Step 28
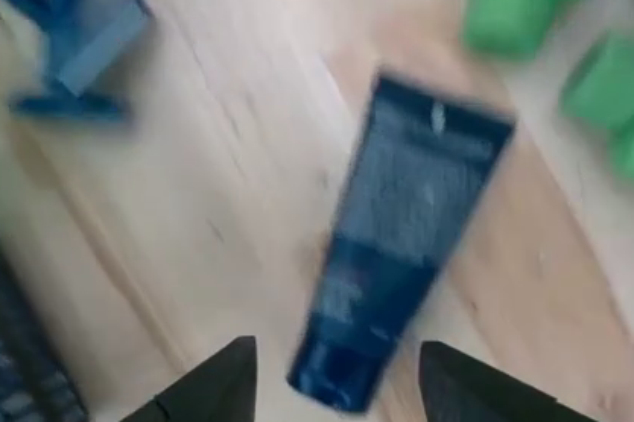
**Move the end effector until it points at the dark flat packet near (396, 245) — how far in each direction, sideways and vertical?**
0.8 inches to the right, then 0.5 inches up

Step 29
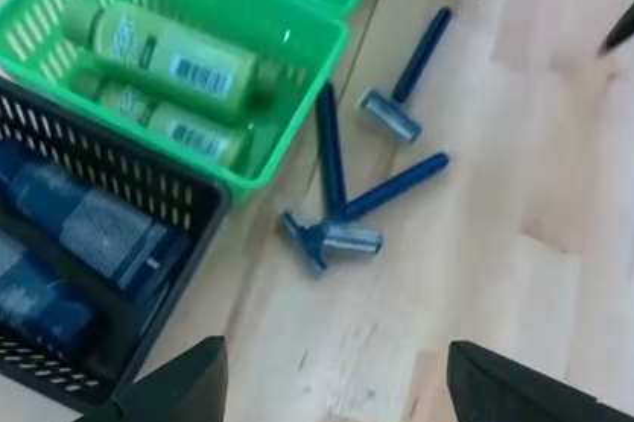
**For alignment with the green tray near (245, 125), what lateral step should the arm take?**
1.5 inches to the left

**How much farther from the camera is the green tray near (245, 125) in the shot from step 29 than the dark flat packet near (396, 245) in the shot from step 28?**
5.0 inches

